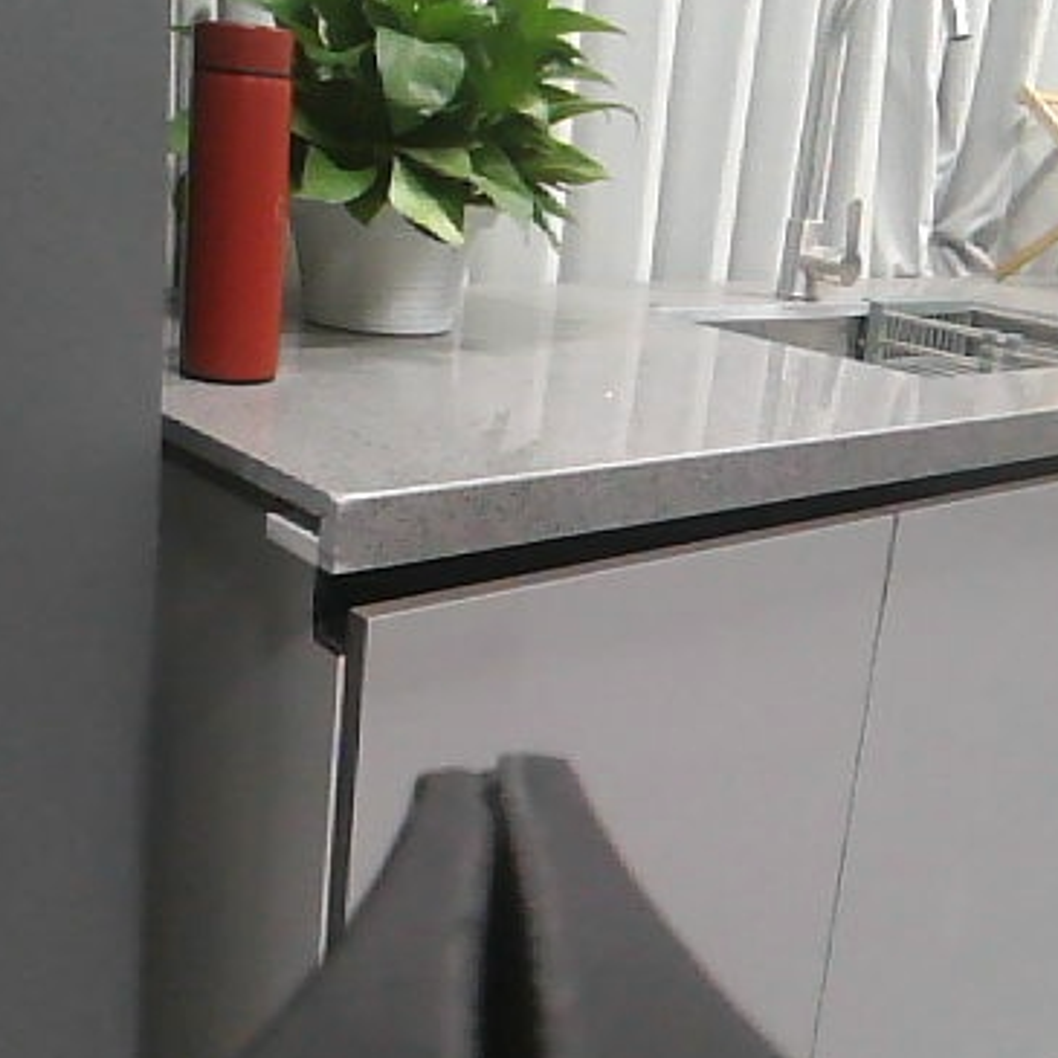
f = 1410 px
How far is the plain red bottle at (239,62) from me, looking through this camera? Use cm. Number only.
86
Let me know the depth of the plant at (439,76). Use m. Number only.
1.03
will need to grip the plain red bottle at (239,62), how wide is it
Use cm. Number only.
6
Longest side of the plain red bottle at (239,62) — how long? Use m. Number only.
0.22
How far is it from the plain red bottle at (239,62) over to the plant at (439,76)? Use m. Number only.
0.20
